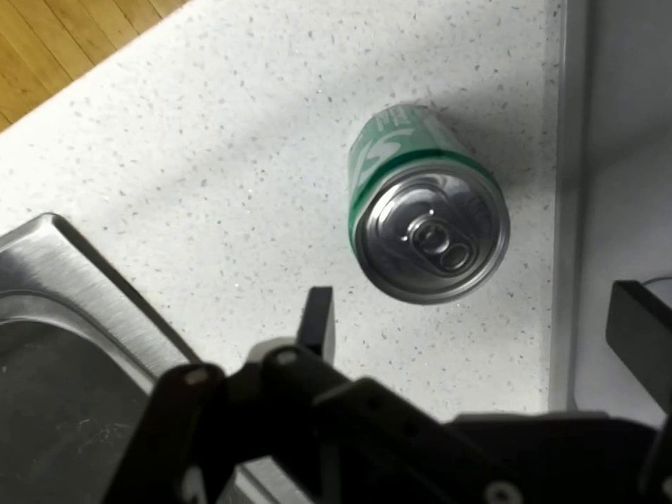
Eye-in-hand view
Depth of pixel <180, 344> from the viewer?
Depth: 324 mm.

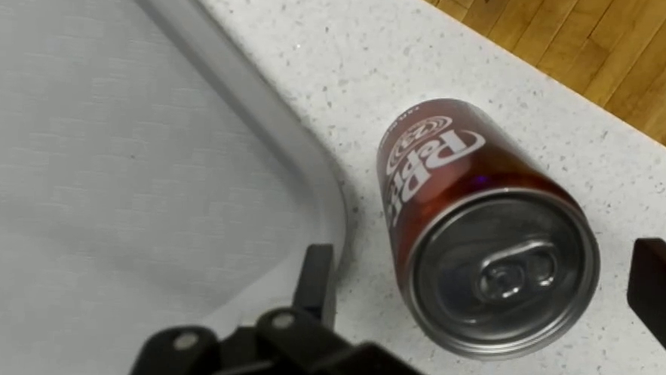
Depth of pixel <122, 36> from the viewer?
Depth: 231 mm.

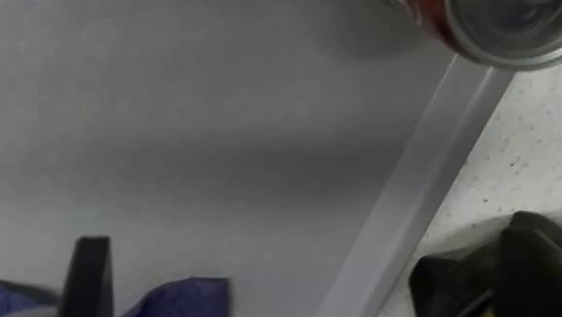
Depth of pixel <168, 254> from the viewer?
Depth: 342 mm.

